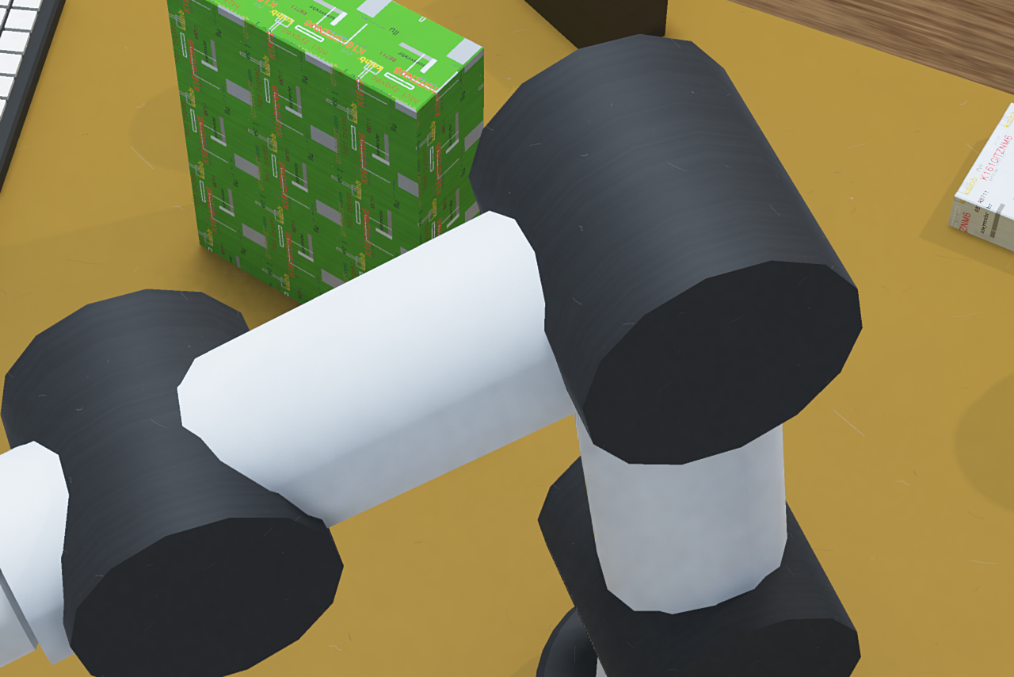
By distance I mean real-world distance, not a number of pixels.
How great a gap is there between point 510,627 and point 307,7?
32.5 cm

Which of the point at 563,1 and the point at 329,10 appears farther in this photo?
the point at 563,1

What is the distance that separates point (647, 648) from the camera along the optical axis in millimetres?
1012

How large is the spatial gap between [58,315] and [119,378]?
16.83 inches

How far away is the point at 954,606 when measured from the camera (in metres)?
1.21

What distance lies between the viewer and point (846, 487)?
1256 mm

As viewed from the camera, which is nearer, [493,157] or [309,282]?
[493,157]

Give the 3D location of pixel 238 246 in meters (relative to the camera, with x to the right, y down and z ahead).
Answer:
(-0.150, -0.051, 1.331)

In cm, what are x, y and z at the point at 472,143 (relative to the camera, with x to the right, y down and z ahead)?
(-1.7, -9.9, 121.2)

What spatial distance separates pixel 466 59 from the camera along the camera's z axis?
1.16 metres

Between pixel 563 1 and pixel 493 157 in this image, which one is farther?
pixel 563 1

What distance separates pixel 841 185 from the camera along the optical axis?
139.2cm

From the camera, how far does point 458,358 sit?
0.86 metres

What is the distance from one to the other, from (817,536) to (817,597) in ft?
0.73

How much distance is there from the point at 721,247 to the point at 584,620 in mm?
297

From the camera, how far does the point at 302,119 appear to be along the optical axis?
1207mm

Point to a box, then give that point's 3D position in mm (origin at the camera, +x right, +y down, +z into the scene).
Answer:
[324,133], at (-92, -103, 1203)

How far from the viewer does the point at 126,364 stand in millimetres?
914
